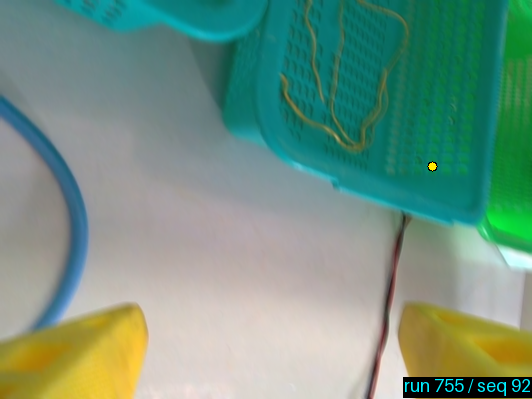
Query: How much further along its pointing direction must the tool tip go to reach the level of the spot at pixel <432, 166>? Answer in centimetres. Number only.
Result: 23.6
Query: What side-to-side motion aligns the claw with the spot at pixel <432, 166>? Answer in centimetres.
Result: right by 16.1
